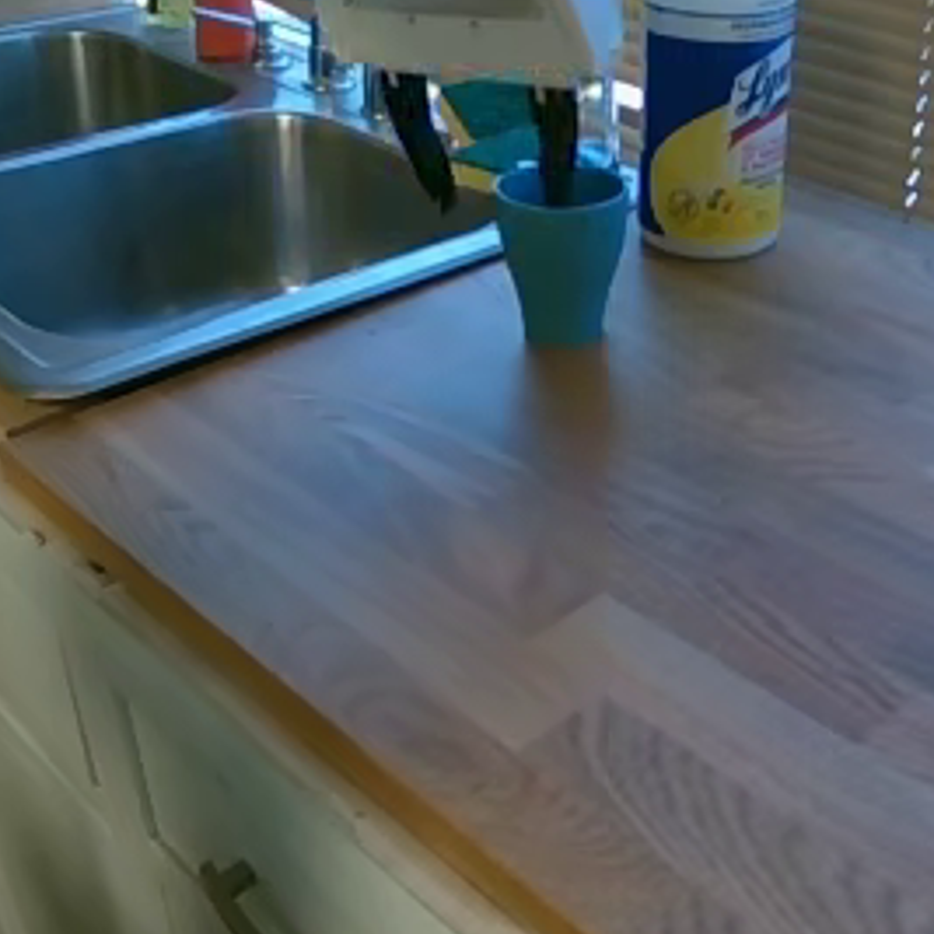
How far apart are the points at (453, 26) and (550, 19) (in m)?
0.070
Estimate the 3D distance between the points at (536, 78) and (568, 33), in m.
0.041
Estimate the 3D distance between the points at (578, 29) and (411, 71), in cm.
14.0
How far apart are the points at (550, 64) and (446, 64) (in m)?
0.076
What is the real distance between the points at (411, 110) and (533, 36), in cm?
12.2
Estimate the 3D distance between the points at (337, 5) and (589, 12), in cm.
17.8
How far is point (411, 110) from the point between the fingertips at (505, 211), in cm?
8.4
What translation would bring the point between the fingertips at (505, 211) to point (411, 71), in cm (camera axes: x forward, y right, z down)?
-4.2, -5.4, -7.7
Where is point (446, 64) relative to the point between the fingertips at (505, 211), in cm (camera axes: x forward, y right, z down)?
-6.9, -2.9, -7.3
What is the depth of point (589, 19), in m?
0.730
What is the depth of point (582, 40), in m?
0.735
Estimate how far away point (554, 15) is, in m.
0.739
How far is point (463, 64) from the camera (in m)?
0.792
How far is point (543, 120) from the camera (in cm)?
79.4
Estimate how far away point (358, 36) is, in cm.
82.3
